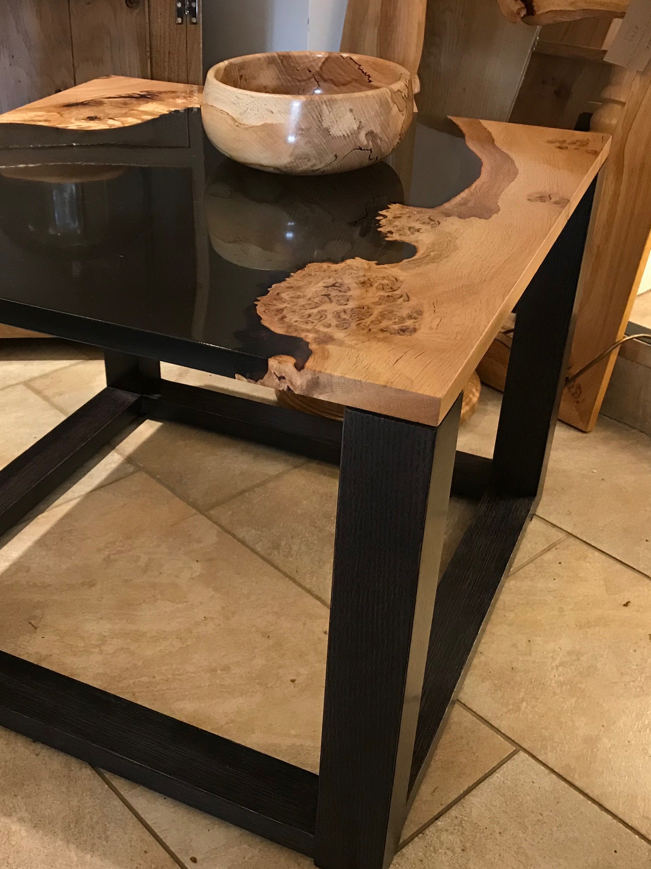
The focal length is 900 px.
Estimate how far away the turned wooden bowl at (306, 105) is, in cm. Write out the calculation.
Endpoints: (201, 112), (411, 112)
Physical span ≈ 22.5 cm
Span in pixels = 411 − 201 = 210 px
Distance from the camera = focal length × physical span ÷ span in pixels = 900 × 22.5 ÷ 210 = 96.4 cm
